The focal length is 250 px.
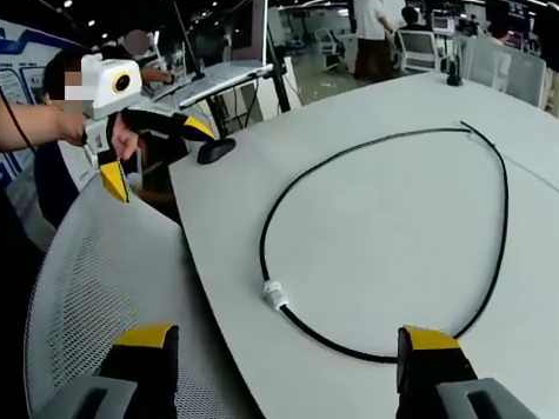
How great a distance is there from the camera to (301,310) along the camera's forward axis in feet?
0.80

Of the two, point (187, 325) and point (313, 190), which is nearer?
point (187, 325)

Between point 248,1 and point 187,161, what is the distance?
0.52 meters

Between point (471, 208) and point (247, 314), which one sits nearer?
point (247, 314)

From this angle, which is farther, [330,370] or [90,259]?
[90,259]

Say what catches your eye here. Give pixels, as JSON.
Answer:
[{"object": "mesh chair", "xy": [95, 271]}]

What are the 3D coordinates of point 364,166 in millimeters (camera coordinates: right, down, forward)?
(146, -74, 410)

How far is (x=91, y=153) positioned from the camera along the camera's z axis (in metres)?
0.21

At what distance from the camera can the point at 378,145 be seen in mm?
454

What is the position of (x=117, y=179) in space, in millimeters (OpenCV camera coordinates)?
(-164, -30, 213)

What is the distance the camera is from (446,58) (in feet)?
6.60

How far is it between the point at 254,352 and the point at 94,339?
154mm

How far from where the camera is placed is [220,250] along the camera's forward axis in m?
0.34

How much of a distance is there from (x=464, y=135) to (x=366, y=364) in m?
0.51

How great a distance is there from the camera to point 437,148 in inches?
15.99

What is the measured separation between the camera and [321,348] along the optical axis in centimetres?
20.7

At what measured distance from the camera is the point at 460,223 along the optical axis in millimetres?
271

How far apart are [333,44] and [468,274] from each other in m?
4.58
